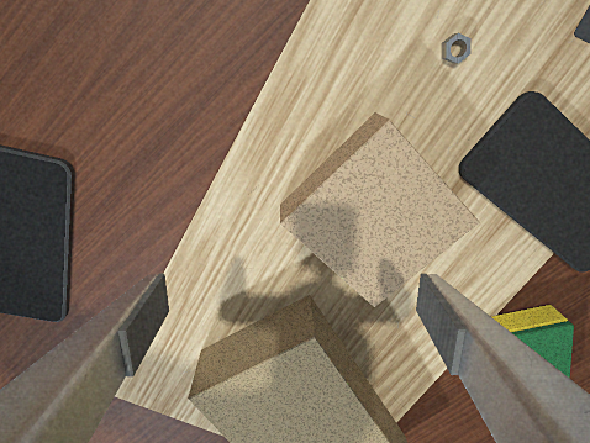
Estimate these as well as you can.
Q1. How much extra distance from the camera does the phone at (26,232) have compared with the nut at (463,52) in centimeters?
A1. around 3.8cm

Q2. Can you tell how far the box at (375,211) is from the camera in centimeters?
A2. around 25.2cm

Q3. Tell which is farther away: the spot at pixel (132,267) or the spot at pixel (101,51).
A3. the spot at pixel (132,267)

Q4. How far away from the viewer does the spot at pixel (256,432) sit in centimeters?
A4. around 30.6cm

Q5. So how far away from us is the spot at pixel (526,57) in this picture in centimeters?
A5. around 25.3cm

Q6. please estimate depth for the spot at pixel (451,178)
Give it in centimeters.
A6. around 28.5cm

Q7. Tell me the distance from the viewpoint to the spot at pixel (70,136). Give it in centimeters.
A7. around 26.6cm

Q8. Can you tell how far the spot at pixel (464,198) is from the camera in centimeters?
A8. around 29.2cm

